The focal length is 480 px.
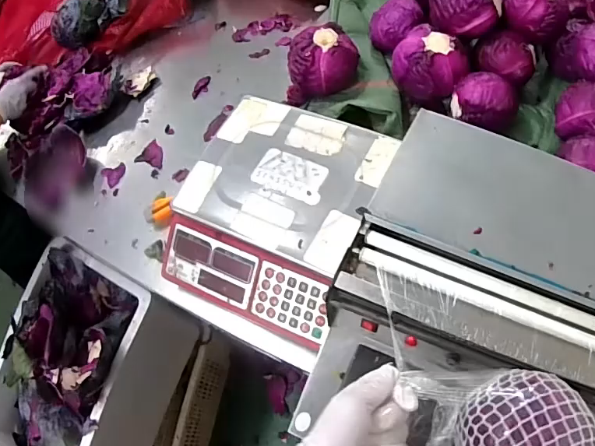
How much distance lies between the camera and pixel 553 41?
691 millimetres

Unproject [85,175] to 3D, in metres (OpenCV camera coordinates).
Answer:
(-0.439, -0.102, 0.904)

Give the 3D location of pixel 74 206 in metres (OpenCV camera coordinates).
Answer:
(-0.470, -0.046, 0.917)

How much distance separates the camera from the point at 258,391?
1418 mm

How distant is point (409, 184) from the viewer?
0.543 metres

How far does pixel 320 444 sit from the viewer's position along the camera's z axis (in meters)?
0.339

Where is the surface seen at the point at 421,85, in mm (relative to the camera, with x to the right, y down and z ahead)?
(183, -220, 723)

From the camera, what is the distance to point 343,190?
24.51 inches

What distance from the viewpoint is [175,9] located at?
101.7 centimetres

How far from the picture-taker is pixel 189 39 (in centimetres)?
104.8

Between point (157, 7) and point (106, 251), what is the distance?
55.1 cm

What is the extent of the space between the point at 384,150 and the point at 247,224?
20.6 centimetres

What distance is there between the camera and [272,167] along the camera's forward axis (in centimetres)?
66.5

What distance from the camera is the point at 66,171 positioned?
95.6cm
